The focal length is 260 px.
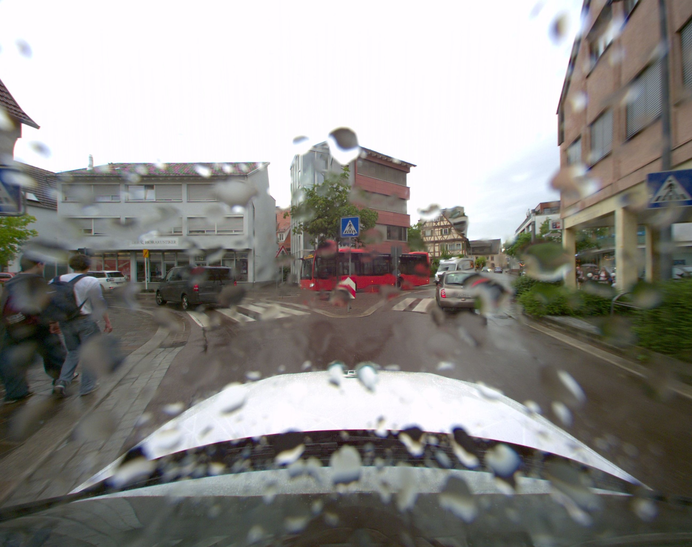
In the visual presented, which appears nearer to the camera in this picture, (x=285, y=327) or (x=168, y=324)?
(x=285, y=327)

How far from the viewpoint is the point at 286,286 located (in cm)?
2412

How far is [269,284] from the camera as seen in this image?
26878 mm

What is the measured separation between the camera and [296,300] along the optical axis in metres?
13.4

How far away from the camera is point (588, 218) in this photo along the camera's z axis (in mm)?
9415

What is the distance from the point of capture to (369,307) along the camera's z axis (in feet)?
30.1

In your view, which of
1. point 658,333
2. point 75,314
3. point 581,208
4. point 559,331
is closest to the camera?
point 75,314

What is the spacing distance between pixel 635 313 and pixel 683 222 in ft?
34.8

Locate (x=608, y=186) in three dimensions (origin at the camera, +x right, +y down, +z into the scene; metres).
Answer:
(8.07, -2.63, 8.12)

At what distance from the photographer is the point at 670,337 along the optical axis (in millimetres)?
3671

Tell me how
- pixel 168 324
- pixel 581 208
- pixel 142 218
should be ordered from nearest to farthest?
pixel 168 324 < pixel 581 208 < pixel 142 218

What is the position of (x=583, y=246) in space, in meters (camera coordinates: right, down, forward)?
(19.03, -2.07, 21.16)

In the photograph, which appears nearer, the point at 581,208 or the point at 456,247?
the point at 581,208

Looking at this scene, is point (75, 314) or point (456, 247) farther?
point (456, 247)

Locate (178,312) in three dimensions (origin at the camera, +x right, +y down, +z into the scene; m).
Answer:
(-6.84, 1.61, 10.29)

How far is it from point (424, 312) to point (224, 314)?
7.24 m

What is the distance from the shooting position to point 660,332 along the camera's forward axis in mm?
3916

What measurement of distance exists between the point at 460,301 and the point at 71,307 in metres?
8.93

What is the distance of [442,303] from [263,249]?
20.1m

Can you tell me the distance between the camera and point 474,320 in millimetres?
8204

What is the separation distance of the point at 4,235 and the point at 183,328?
4429 mm

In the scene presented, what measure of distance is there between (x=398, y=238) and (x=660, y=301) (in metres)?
25.6

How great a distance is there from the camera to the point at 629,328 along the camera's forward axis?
4.47 meters
